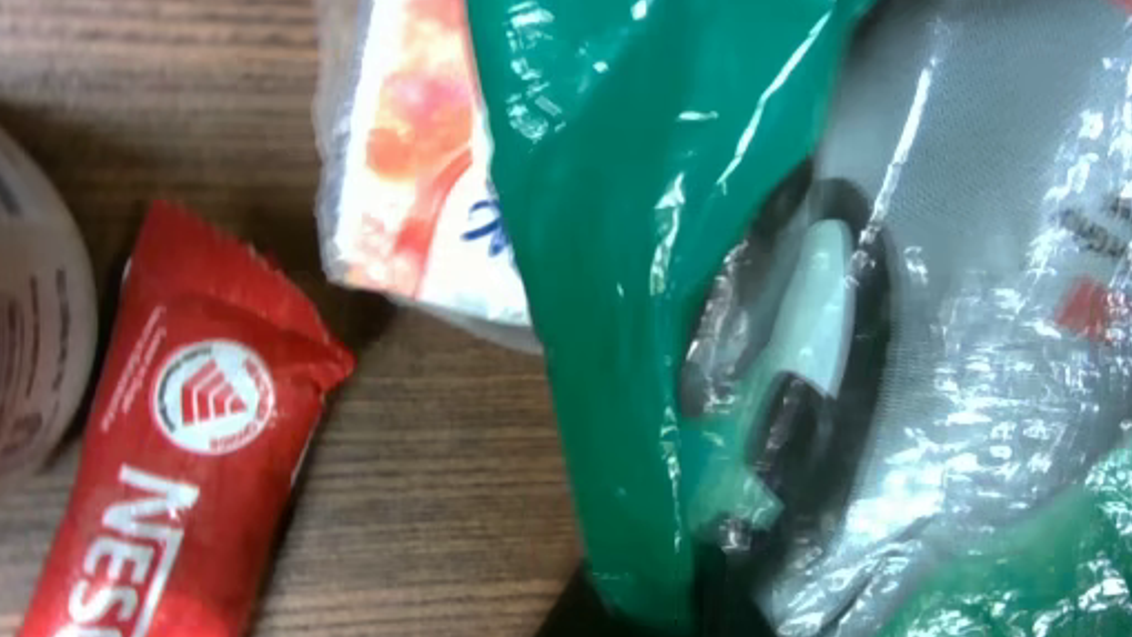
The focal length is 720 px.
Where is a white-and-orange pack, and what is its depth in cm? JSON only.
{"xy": [407, 138], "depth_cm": 8.3}
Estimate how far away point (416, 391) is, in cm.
11.3
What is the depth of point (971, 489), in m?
0.123
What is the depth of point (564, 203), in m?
0.081
